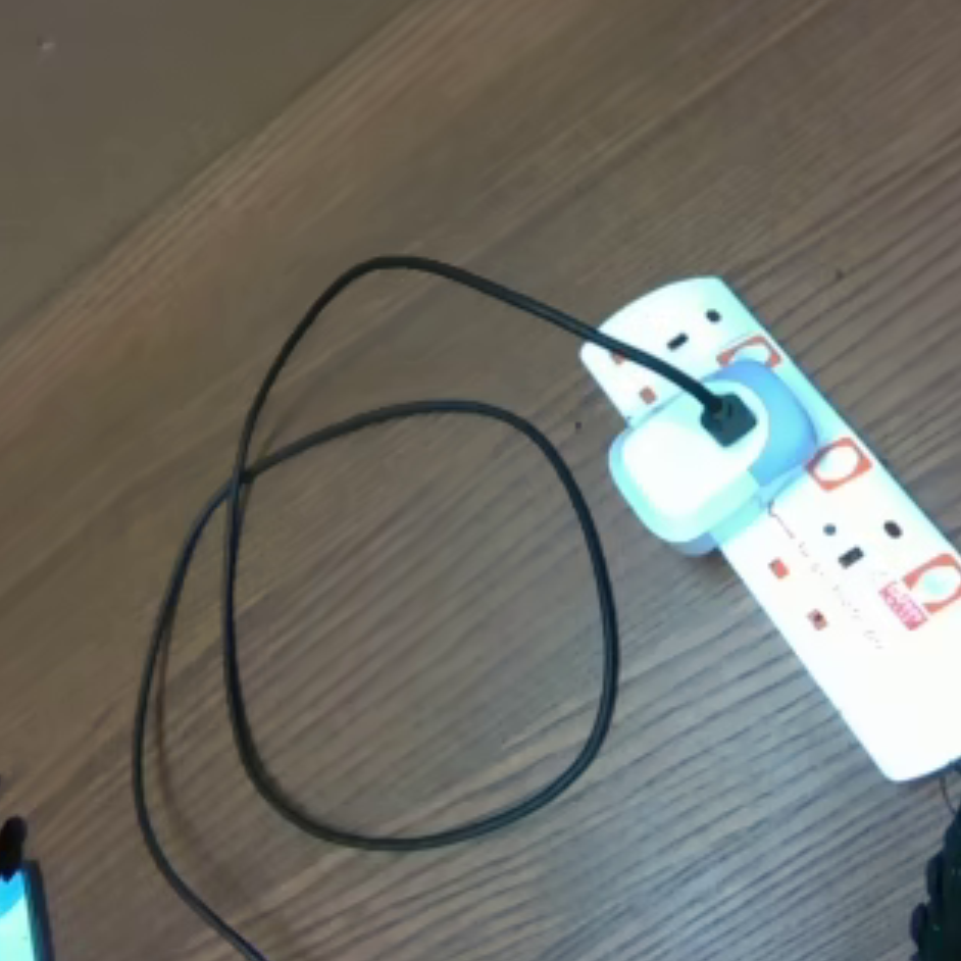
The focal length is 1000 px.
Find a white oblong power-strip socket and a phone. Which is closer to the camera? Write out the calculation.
White oblong power-strip socket: at (916, 650), depth ≈ 32.9 cm
Phone: at (4, 950), depth ≈ 46.5 cm
Compare the depths: 32.9 < 46.5
Closer: white oblong power-strip socket
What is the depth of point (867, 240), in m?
0.41
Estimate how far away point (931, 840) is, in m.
0.33
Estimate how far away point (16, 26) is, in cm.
46.9
